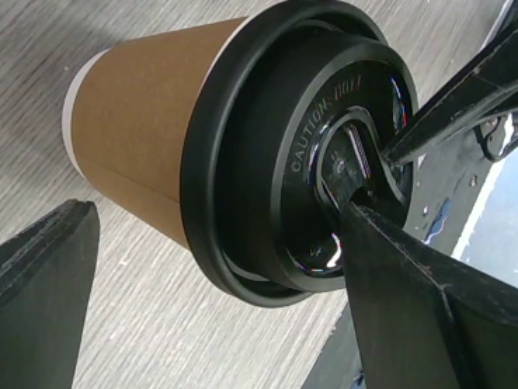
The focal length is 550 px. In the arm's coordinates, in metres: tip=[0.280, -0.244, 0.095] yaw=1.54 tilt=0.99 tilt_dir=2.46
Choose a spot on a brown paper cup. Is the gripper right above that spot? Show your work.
Brown paper cup: at (132, 94)
Where the gripper would land: (216, 213)
Gap right in the picture: about -0.005 m
Gap up in the picture: about 0.031 m
Picture right, in the arm's axes = (cos(yaw), sin(yaw)) = (cos(1.54), sin(1.54)) = (0.031, 1.000)
Picture up, in the arm's axes = (-sin(yaw), cos(yaw)) = (-1.000, 0.031)
Move = gap right * picture right + gap up * picture up = -0.005 * (0.031, 1.000) + 0.031 * (-1.000, 0.031) = (-0.031, -0.004) m
Target = tip + move = (0.280, -0.244) + (-0.031, -0.004) = (0.249, -0.248) m
Length of the move = sqrt((-0.031)^2 + (-0.004)^2) = 0.031 m
Lined up (within 0.02 m)? 0.031 >= 0.02, so no
